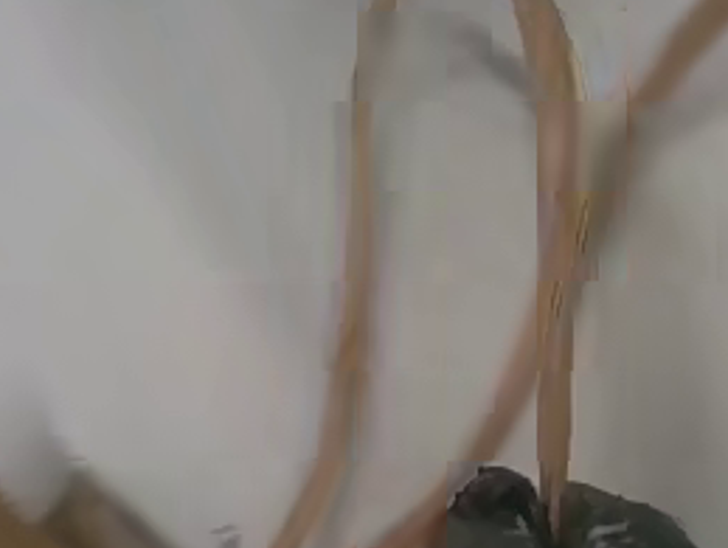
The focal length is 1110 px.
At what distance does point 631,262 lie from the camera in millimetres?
112

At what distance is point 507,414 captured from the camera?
115 millimetres

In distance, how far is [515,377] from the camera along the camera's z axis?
116 mm

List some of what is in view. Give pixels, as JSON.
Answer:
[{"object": "cord handle", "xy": [560, 200]}]

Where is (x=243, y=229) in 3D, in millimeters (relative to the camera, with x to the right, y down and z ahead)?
(-16, -6, 156)

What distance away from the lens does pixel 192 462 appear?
0.147m

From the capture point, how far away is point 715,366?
0.103 m

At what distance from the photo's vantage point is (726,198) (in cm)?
10.7

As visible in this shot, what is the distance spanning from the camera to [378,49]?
149 mm

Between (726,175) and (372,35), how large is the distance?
58 millimetres

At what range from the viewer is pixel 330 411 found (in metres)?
0.133

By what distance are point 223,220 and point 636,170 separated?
0.065 meters

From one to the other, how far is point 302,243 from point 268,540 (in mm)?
39

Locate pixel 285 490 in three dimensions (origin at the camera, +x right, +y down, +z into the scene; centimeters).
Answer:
(-0.9, 2.6, 13.3)

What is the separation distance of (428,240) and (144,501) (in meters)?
0.055
